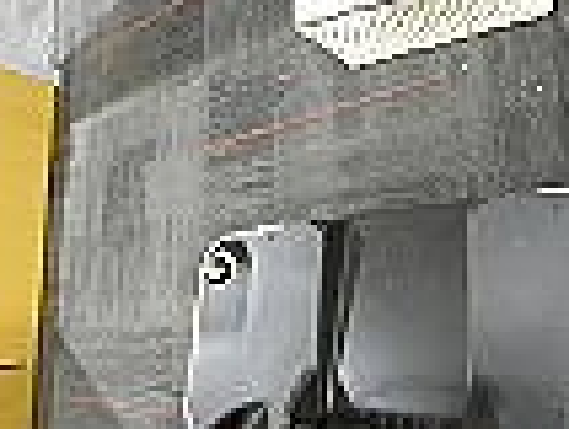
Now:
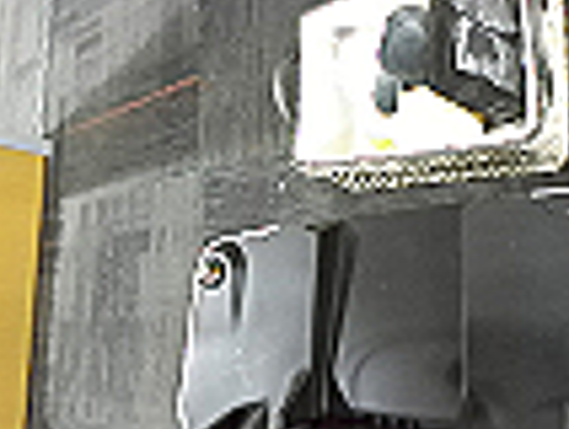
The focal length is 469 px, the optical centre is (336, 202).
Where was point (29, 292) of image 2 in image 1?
[40, 214]
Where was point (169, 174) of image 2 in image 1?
[174, 83]
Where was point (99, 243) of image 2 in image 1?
[107, 159]
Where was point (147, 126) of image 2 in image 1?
[153, 41]
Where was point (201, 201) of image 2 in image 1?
[206, 103]
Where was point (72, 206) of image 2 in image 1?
[82, 128]
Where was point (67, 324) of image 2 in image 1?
[77, 238]
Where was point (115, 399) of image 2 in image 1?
[124, 301]
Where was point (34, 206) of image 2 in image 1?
[45, 132]
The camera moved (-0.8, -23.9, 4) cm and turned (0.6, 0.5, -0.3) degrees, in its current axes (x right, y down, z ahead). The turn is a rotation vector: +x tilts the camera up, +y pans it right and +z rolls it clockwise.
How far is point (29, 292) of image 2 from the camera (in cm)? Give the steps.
In image 1: (40, 214)
Lens distortion: small
Corrected for the turn = (40, 214) rotated by (-0.6, -0.5, 0.3) degrees = (34, 217)
Disparity in y = 217 - 292 = -75 px
Pixels from centre = 217 - 202 = 15 px
Depth = (focal length * move down - pixels from centre * move ahead) / disparity = (469 * (-23.9) - 15 * 4) / (-75) = (-11209.1 - 60) / (-75) = -11269.1 / (-75) = 150.3 cm
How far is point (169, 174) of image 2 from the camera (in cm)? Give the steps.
In image 1: (174, 83)
Lens distortion: small
Corrected for the turn = (174, 83) rotated by (-0.6, -0.5, 0.3) degrees = (170, 87)
Disparity in y = 87 - 174 = -87 px
Pixels from centre = 87 - 202 = -115 px
Depth = (focal length * move down - pixels from centre * move ahead) / disparity = (469 * (-23.9) - (-115) * 4) / (-87) = (-11209.1 - (-460)) / (-87) = -10749.1 / (-87) = 123.6 cm
